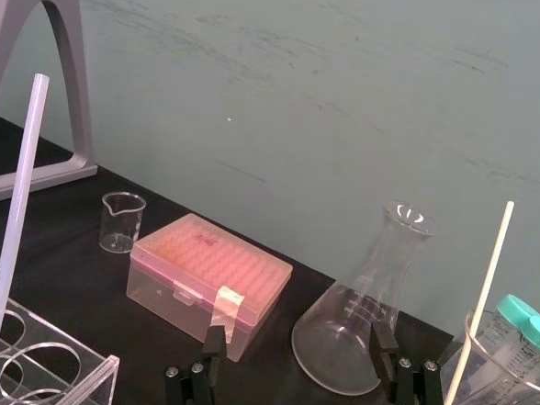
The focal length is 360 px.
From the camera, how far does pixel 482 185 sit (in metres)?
0.574

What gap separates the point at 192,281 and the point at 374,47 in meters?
0.481

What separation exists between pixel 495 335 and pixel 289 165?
1.572ft

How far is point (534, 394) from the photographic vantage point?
0.688 ft

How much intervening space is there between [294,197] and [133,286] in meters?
0.435

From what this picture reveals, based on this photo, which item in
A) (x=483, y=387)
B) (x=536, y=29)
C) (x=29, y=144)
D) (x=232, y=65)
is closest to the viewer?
(x=29, y=144)

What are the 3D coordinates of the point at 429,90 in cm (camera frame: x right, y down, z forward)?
(25.0, -17.6, 56.1)

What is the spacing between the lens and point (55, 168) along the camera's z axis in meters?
0.424

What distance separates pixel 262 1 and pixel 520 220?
21.92 inches

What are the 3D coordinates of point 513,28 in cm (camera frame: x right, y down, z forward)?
(34.3, -24.4, 50.1)

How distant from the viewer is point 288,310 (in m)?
0.355

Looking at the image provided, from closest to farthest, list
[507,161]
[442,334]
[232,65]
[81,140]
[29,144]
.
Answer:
[29,144] < [442,334] < [81,140] < [507,161] < [232,65]

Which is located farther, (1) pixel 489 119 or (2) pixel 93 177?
(1) pixel 489 119

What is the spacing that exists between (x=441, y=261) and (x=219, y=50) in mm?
549

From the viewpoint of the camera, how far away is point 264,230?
0.742 m

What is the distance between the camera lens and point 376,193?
25.12 inches

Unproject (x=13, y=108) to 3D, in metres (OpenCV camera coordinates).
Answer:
(-0.604, -0.221, 0.859)

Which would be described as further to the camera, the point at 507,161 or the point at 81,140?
the point at 507,161

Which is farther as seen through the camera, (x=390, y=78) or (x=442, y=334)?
(x=390, y=78)

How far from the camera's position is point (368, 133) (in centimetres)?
61.2

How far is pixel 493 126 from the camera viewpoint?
545 mm

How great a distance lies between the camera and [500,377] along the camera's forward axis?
216 millimetres

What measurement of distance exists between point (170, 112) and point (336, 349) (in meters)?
0.598
